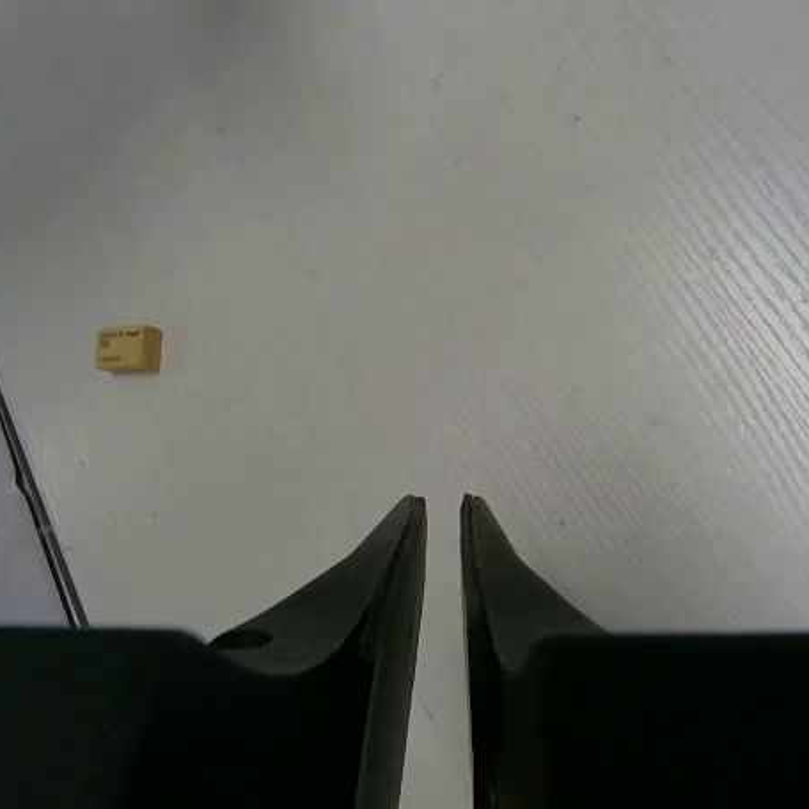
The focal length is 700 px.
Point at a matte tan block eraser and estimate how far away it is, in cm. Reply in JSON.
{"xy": [130, 346], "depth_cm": 35.2}
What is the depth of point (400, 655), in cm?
10.8
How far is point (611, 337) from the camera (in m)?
0.271
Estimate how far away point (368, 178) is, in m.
0.320
